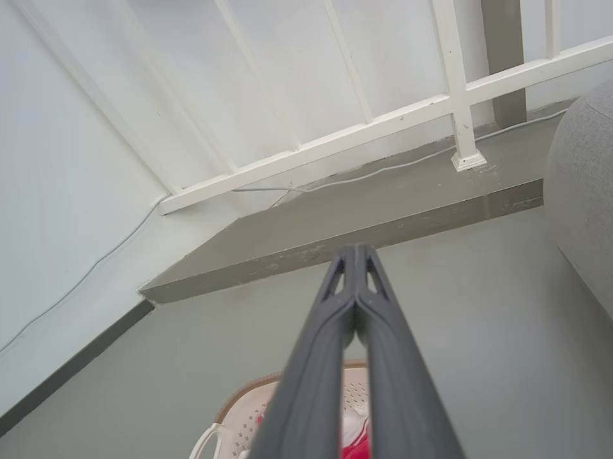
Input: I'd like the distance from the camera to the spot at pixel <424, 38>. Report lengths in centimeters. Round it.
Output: 79 cm
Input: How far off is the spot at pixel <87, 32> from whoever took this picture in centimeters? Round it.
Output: 76 cm
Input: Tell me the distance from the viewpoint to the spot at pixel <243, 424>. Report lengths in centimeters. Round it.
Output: 47 cm
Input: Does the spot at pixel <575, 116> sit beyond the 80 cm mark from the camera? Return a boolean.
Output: False
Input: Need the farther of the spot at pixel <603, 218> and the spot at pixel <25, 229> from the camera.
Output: The spot at pixel <25, 229>
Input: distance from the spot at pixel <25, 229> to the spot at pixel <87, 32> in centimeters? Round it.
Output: 49 cm
